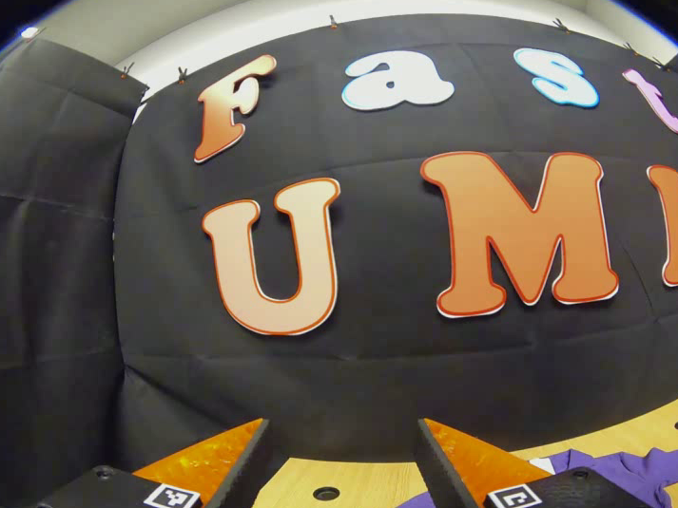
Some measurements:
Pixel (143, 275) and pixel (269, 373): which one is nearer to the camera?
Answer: Pixel (269, 373).
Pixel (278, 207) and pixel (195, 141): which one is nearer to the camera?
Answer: Pixel (278, 207).
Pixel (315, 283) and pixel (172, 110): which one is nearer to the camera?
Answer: Pixel (315, 283).
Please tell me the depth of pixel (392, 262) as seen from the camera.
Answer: 21.8 inches.
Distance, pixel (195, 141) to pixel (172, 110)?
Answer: 9.1 inches.
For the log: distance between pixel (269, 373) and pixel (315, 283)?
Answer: 10.0 inches.
